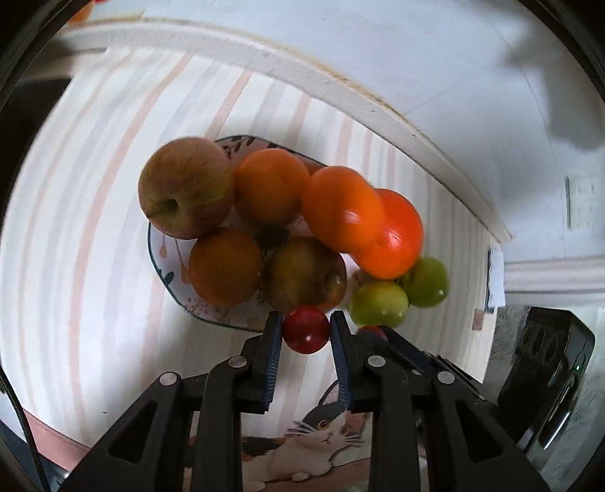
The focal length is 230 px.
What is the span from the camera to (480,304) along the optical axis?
414 mm

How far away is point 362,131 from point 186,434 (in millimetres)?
337

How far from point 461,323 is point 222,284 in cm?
44.1

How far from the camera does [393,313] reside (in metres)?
0.196

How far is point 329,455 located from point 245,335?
8.33 inches

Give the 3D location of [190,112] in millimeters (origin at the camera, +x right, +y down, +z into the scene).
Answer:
(-113, -143, 178)

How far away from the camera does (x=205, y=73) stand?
182 millimetres

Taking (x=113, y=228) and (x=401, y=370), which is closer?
(x=401, y=370)

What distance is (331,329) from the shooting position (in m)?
0.115

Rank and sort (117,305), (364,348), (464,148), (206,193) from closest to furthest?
(364,348) < (206,193) < (117,305) < (464,148)

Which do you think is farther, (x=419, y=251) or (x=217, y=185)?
(x=419, y=251)

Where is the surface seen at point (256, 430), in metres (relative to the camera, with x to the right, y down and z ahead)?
(-0.049, 0.179, 0.186)

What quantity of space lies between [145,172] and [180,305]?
0.304 feet

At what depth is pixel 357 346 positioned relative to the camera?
9.3 cm

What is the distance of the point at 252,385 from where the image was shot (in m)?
0.070

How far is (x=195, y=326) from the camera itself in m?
0.174

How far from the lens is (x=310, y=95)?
0.239 metres

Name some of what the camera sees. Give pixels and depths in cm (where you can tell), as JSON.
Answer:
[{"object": "plate", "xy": [166, 278], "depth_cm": 14.3}, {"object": "dark apple", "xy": [304, 274], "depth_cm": 15.3}, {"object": "cat mat", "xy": [321, 435], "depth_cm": 21.8}, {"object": "small red fruit", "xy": [306, 329], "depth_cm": 11.1}, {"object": "striped tablecloth", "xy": [76, 227]}]
